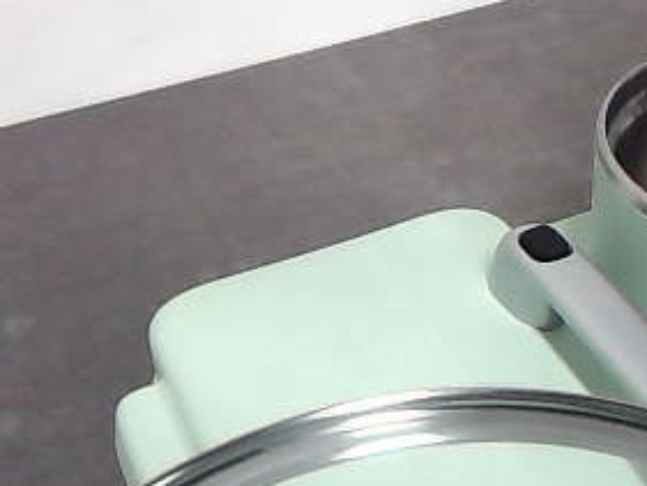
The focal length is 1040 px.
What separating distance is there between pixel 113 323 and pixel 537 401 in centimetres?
43.2

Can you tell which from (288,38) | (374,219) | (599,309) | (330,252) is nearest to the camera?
(599,309)

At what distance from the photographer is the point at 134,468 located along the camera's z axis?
0.384m

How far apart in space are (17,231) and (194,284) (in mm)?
118

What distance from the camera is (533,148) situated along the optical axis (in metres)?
0.660

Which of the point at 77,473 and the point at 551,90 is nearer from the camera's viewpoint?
the point at 77,473

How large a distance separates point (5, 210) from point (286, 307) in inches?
11.09

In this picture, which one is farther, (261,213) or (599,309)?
(261,213)

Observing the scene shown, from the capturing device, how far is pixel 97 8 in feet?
2.327

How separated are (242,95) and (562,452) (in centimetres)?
44.1

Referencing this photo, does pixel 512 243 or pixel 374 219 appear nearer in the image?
pixel 512 243

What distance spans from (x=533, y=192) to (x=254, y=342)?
269 mm

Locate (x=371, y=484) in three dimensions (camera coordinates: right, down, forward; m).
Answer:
(0.016, 0.082, 0.352)

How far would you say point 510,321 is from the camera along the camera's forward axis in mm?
409

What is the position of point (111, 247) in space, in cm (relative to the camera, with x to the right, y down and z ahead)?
(-11.8, 0.4, 61.4)

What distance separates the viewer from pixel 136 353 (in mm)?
544

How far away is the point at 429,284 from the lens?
17.07 inches

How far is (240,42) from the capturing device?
29.88 inches

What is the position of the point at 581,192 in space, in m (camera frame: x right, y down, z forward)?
(0.154, -0.031, 0.621)

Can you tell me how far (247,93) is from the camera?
0.738 m

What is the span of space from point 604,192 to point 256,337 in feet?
0.487

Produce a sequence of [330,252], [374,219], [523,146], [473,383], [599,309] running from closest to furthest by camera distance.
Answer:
1. [599,309]
2. [473,383]
3. [330,252]
4. [374,219]
5. [523,146]

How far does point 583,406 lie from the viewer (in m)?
0.151
